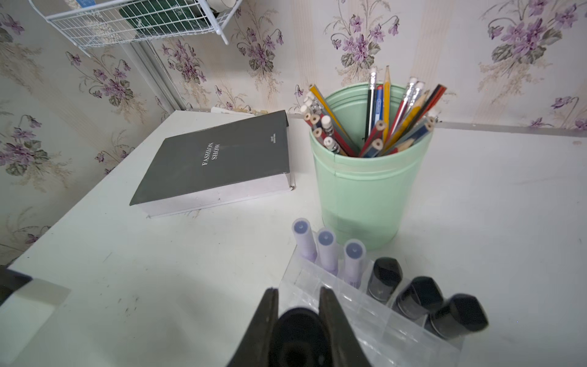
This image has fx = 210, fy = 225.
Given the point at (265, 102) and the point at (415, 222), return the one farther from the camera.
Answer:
the point at (265, 102)
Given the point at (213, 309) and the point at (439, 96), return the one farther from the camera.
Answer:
the point at (213, 309)
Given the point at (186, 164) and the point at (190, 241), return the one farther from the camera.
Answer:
the point at (186, 164)
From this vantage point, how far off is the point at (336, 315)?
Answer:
7.6 cm
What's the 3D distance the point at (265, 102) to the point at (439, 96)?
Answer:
42.4 cm
